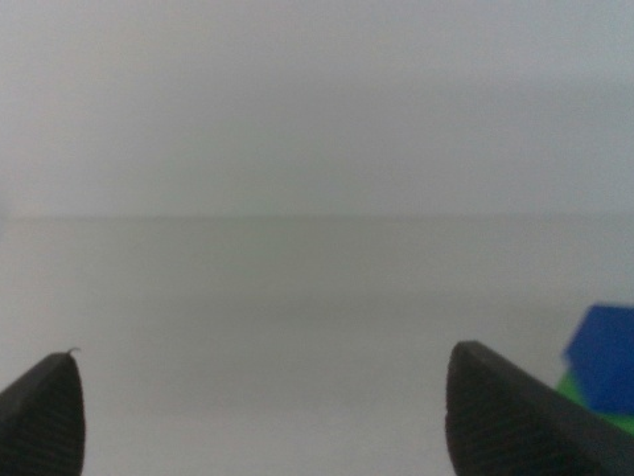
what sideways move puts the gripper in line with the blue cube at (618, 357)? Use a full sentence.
The TCP must translate sideways to align with the blue cube at (618, 357), by 22.5 centimeters right.
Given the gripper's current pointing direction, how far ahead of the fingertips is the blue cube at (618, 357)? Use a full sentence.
Only counting the approach direction, the blue cube at (618, 357) is forward of the fingertip plane by 21.1 centimeters.
